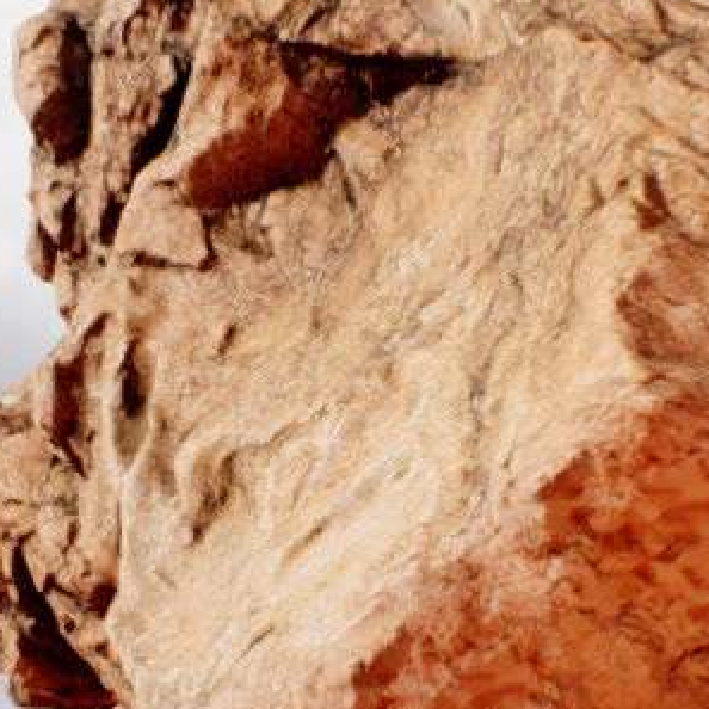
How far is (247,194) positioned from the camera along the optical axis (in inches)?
677

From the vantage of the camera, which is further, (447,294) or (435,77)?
(435,77)

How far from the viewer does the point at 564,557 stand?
9.17 metres

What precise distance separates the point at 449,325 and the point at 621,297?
2.79 m

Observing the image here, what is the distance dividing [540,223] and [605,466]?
199 inches

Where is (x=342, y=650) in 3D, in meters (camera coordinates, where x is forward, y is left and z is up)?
(8.77, 0.16, -3.55)

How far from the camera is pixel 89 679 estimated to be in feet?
65.9

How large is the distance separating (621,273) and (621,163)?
2633 mm

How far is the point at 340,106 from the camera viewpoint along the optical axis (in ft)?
59.0

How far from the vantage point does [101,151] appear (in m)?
19.4

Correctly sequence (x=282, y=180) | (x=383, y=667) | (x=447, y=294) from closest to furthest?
(x=383, y=667)
(x=447, y=294)
(x=282, y=180)

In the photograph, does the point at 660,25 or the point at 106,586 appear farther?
the point at 660,25

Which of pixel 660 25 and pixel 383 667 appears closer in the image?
pixel 383 667

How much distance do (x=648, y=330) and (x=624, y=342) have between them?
2.11ft

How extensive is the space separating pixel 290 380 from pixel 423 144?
6.40 meters

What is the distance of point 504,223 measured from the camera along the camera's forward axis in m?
13.4

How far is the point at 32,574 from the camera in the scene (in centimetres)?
1853

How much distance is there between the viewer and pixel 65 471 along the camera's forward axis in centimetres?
1826

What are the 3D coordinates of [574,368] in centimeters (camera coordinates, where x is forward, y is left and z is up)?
(988, -266, -24)

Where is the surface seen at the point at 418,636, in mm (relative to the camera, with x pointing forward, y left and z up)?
(8862, -746, -3376)

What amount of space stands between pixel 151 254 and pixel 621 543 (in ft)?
36.6

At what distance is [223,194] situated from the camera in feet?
55.9

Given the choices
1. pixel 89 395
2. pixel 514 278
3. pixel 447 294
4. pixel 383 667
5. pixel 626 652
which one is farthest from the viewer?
pixel 89 395
